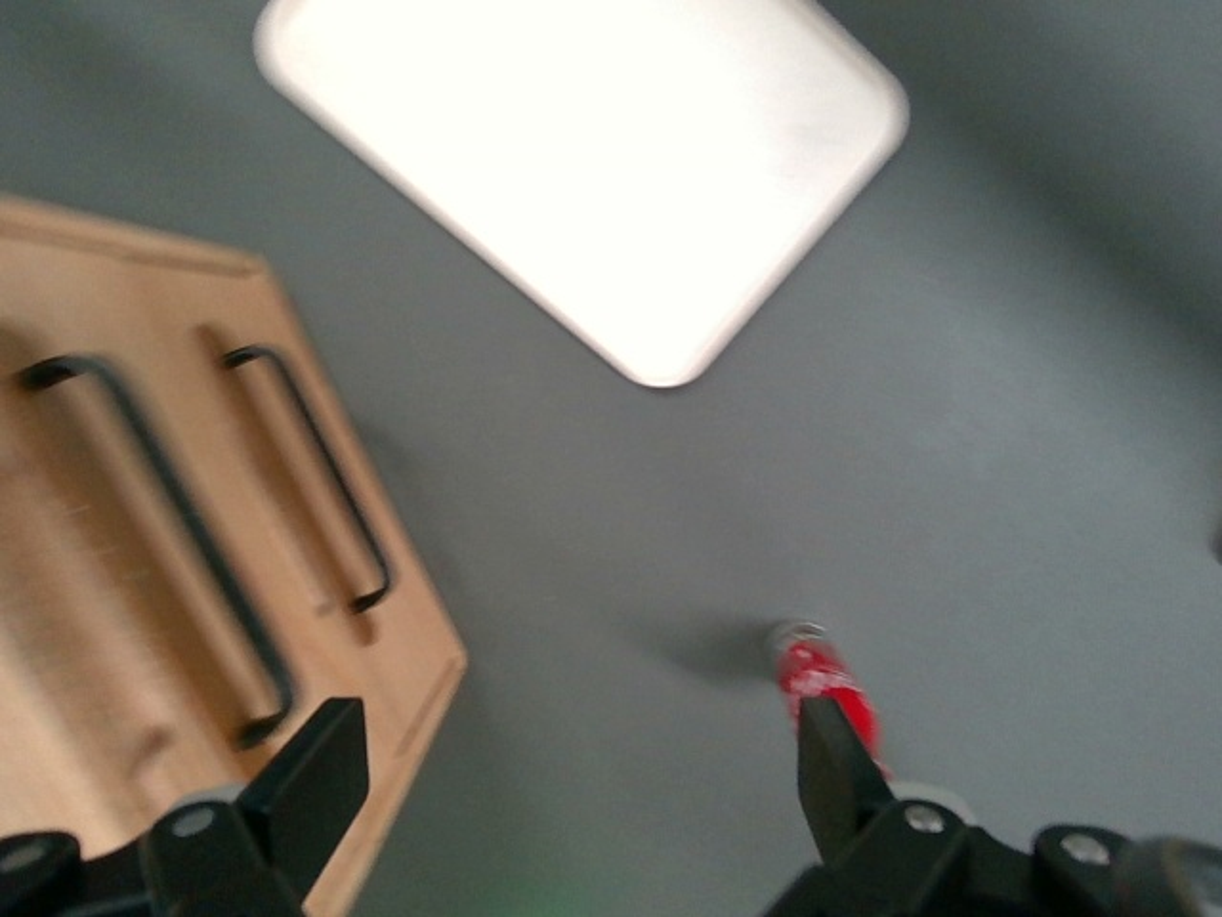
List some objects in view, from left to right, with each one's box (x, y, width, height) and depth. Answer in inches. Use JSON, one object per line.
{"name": "wooden drawer cabinet", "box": [0, 199, 466, 716], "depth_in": 10.6}
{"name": "white rectangular tray", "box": [256, 0, 651, 386], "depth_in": 20.6}
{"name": "red bottle", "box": [769, 621, 111, 137], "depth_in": 20.9}

